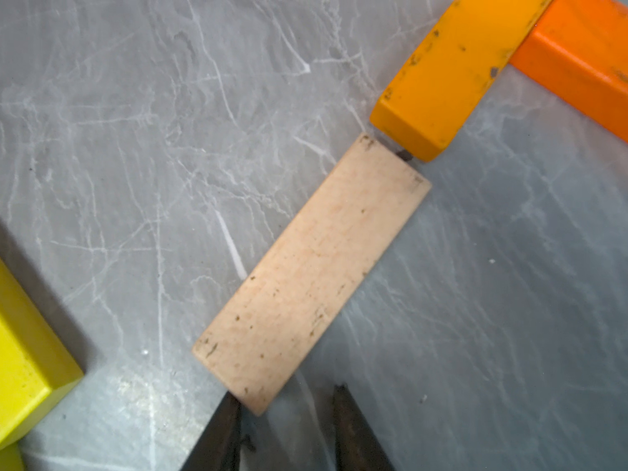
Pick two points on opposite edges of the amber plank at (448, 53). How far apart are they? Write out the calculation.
True size ≈ 2.9 cm
Opposite edges: (425, 37), (491, 84)
Apparent size = √((491 − 425)² + (84 − 37)²) = 81 px
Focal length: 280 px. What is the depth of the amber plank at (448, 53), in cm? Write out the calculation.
Depth = focal length × true size ÷ apparent size = 280 × 2.9 ÷ 81 = 10.0 cm
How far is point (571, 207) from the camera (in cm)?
10.8
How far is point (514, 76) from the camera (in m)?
0.12
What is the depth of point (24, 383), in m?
0.09
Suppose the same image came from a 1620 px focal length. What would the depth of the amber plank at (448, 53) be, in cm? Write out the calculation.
Depth = focal length × true size ÷ apparent size = 1620 × 2.9 ÷ 81 = 58.0 cm
